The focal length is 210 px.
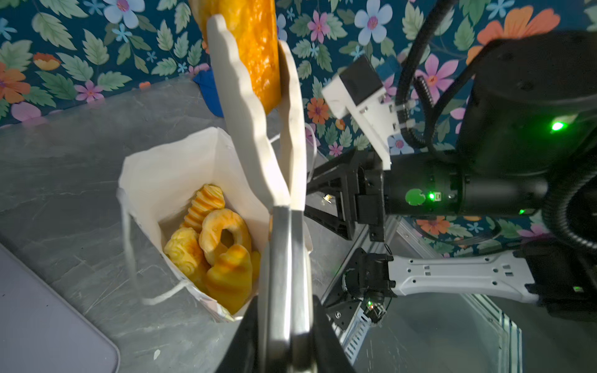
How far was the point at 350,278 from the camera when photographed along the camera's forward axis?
19.89 inches

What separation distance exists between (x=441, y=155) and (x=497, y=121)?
54 mm

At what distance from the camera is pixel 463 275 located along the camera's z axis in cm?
34.7

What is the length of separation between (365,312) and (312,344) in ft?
1.817

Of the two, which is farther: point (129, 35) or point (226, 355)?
point (129, 35)

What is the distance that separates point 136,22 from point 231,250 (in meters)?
0.566

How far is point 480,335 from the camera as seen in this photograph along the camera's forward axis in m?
0.615

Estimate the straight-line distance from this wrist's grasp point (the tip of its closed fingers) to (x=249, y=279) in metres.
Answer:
0.206

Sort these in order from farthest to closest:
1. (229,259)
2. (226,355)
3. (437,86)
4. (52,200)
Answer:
1. (437,86)
2. (52,200)
3. (229,259)
4. (226,355)

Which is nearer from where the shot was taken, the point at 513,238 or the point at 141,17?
the point at 141,17

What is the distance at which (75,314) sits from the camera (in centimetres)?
34.4

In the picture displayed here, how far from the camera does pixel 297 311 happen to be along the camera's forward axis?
6.5cm

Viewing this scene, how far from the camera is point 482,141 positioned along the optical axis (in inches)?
6.66

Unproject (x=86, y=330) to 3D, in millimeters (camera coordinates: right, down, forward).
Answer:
(-329, 219, 341)

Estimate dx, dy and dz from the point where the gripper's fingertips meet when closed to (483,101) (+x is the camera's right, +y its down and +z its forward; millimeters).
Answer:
(148, -112, 61)

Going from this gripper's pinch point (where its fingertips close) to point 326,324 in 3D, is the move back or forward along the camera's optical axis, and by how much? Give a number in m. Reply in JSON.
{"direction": "back", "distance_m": 0.019}

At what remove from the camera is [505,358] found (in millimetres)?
610

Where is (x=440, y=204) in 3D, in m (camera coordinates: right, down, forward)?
(0.151, 0.015, 0.203)

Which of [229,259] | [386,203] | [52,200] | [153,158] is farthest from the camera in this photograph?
[52,200]

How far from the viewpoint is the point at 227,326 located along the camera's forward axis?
1.357 feet

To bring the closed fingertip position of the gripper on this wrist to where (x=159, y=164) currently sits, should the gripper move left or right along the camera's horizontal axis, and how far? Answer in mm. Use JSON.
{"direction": "left", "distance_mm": 158}

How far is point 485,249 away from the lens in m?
0.598

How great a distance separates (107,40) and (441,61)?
75.1 centimetres

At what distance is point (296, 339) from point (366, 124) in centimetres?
18.4

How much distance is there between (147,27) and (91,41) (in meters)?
0.127

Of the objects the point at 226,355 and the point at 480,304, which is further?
the point at 480,304

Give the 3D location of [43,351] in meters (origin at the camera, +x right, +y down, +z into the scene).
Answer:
(-0.370, 0.233, 0.315)
